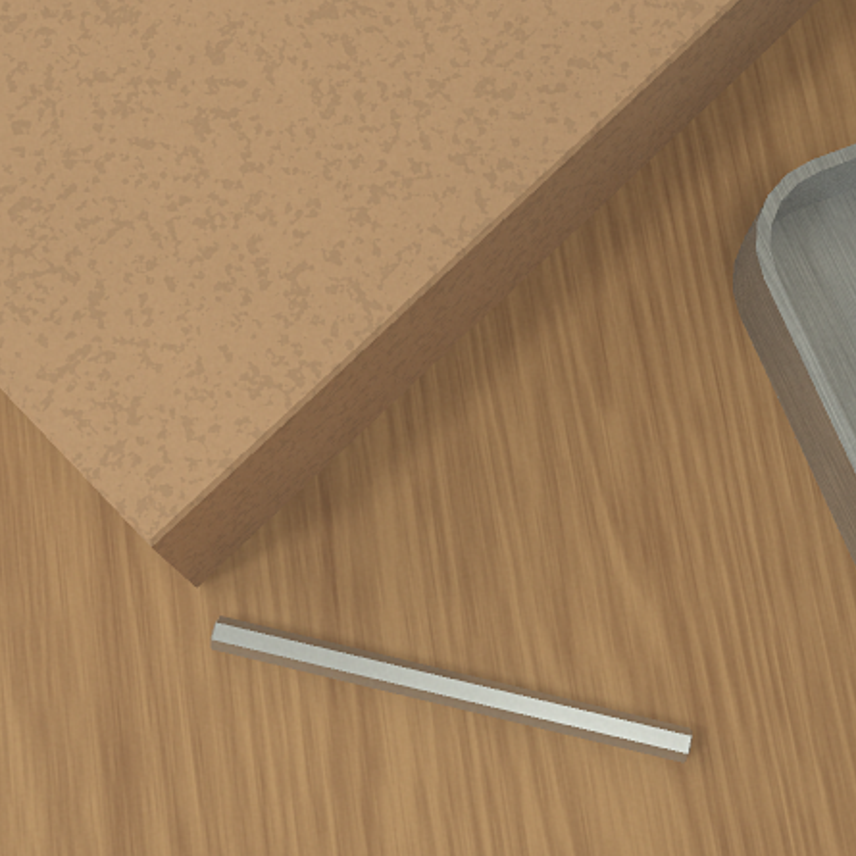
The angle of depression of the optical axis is 76 deg.
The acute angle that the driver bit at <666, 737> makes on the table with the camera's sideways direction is 13 deg.
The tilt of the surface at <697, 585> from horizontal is 0 deg.
